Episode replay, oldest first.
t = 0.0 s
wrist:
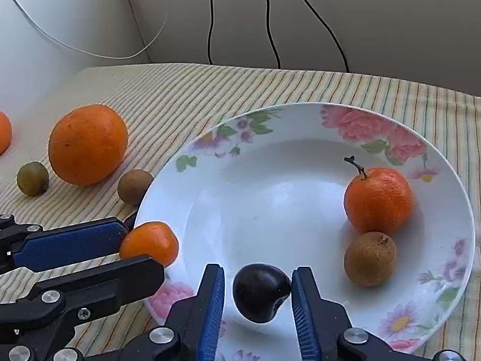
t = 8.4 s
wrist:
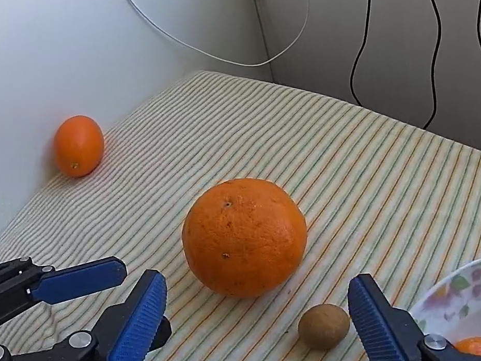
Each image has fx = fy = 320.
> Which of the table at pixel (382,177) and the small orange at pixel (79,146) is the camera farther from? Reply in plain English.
The small orange is further away.
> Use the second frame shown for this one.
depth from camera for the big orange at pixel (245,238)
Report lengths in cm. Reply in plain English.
15.8 cm from the camera.
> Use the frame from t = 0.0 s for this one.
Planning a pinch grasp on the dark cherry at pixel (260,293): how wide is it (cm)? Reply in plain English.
I'd say 2.1 cm.
